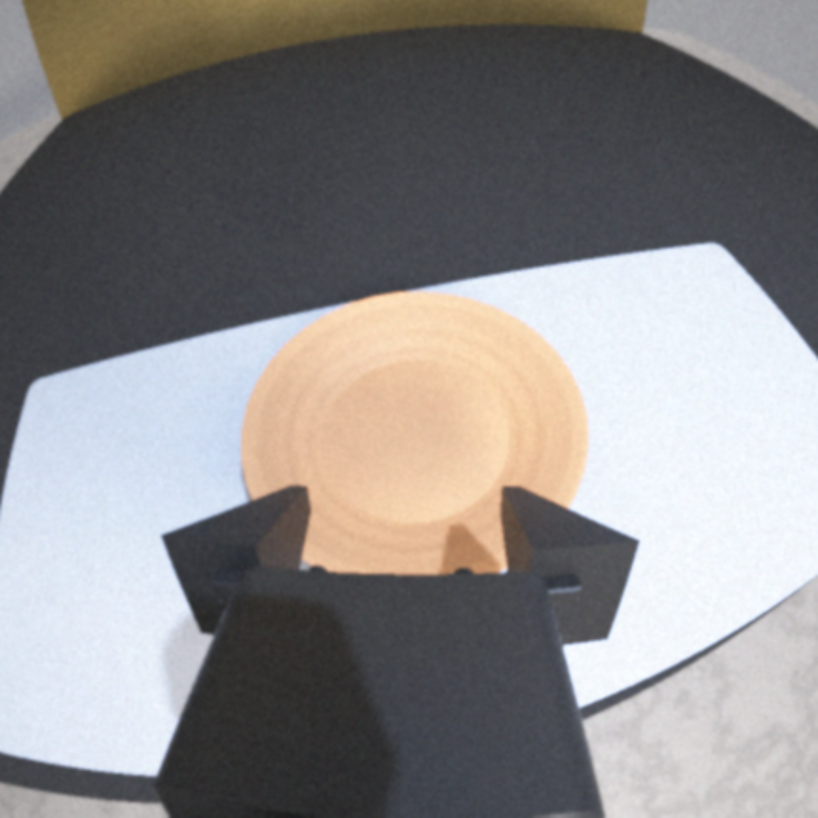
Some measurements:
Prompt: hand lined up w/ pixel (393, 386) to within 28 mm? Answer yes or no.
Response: yes

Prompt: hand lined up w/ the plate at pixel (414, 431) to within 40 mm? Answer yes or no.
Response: yes

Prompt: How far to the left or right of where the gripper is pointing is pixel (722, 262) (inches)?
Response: right by 9.9 in

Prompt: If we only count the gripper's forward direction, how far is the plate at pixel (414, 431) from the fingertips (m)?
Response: roughly 0.084 m

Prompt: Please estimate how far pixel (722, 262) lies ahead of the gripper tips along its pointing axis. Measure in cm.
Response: roughly 21.2 cm

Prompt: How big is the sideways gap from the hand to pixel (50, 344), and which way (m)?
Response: left by 0.302 m

